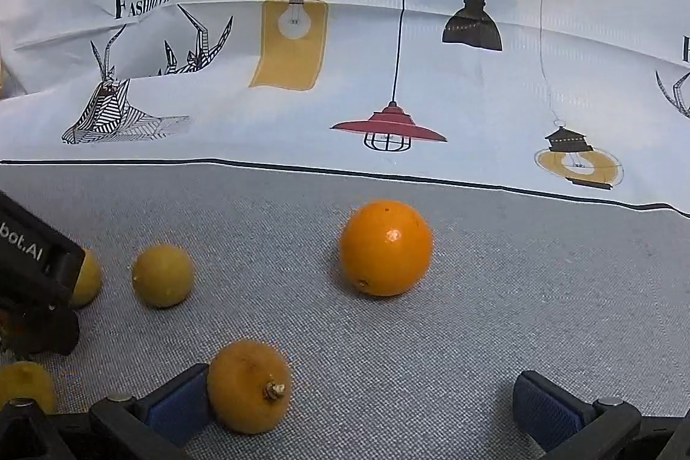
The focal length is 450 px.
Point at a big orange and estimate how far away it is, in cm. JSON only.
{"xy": [385, 249], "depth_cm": 17.3}
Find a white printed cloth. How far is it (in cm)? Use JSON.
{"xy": [402, 61], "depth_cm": 37.2}
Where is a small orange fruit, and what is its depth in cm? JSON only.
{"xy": [249, 395], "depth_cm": 12.9}
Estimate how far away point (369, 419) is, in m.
0.140
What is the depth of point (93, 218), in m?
0.223
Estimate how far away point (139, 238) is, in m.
0.211
